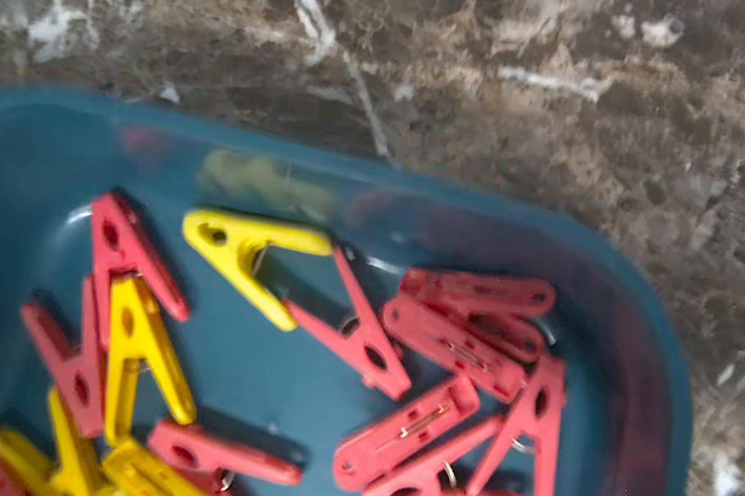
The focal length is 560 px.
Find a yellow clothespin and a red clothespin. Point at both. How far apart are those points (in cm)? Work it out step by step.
Yellow clothespin: pixel (228, 237), depth ~ 21.7 cm
Red clothespin: pixel (382, 444), depth ~ 20.1 cm
Offset across the image ~ 9.2 cm
Depth offset = 21.7 - 20.1 = 1.6 cm
Total distance = sqrt(offset across the image**2 + depth offset**2) = sqrt(9.2**2 + 1.6**2) = 9.3 cm
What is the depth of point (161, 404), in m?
0.22
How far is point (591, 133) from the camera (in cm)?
22.9
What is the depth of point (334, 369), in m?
0.21
